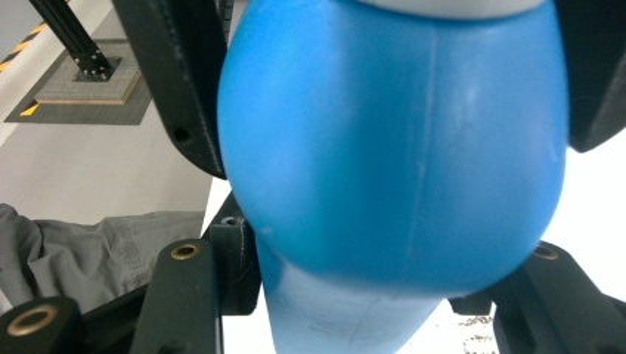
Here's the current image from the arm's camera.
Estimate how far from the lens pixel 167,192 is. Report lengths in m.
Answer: Looks like 1.127m.
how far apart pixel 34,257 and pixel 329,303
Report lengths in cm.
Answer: Somewhere around 46.3cm.
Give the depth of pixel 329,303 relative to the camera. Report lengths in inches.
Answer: It's roughly 2.7in from the lens.
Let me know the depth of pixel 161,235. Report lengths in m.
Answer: Maybe 0.425m.
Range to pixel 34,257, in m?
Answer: Depth: 0.380m.
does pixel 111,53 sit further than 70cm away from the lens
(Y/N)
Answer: Y.
